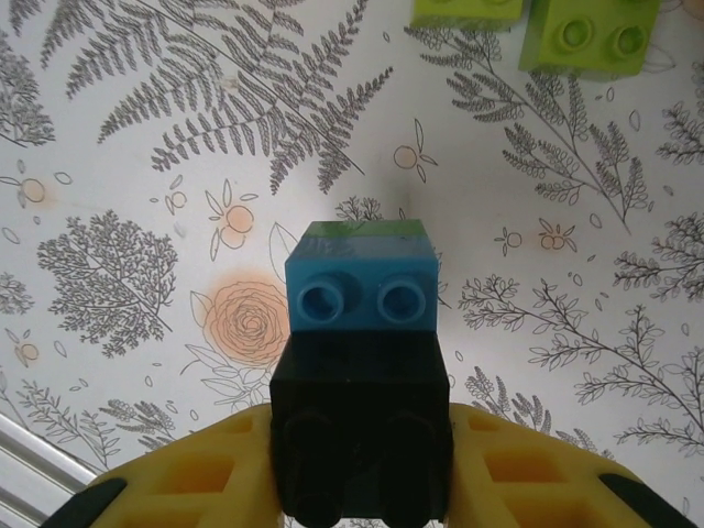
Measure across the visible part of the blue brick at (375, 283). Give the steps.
Actual size ≈ 3.0 cm
Edges: (287, 283), (437, 283)
Apparent size = 437 − 287 = 150 px
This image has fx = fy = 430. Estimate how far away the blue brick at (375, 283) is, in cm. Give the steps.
Depth = focal length × actual size / apparent size = 430 × 3.0 / 150 = 8.6 cm
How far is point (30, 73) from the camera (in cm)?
15.3
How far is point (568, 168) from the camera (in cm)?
15.6
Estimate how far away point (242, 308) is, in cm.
17.6
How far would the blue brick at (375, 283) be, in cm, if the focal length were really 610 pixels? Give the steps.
Depth = focal length × actual size / apparent size = 610 × 3.0 / 150 = 12.2 cm
